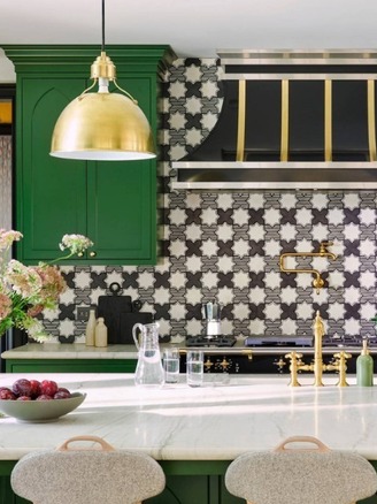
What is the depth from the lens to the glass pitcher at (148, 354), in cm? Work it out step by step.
Edge pixels: (147, 323), (150, 385)
Real size across the line of sight ≈ 23.3 cm
Size in the image = √((150 - 147)² + (385 - 323)²) = 62 px
Focal length ≈ 1010 px
Depth = focal length · real size / size in the image = 1010 · 23.3 / 62 = 379.6 cm
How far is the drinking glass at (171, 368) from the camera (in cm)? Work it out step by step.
Edge pixels: (170, 347), (170, 383)
Real size across the line of sight ≈ 13.6 cm
Size in the image = 383 - 347 = 36 px
Depth = focal length · real size / size in the image = 1010 · 13.6 / 36 = 381.6 cm
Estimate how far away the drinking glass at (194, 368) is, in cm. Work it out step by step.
Edge pixels: (195, 350), (195, 387)
Real size across the line of sight ≈ 14.0 cm
Size in the image = 387 - 350 = 37 px
Depth = focal length · real size / size in the image = 1010 · 14.0 / 37 = 382.2 cm
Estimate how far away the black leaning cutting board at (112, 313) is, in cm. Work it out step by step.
Edge pixels: (116, 282), (111, 343)
Real size across the line of sight ≈ 36.7 cm
Size in the image = √((116 - 111)² + (343 - 282)²) = 61 px
Depth = focal length · real size / size in the image = 1010 · 36.7 / 61 = 607.7 cm
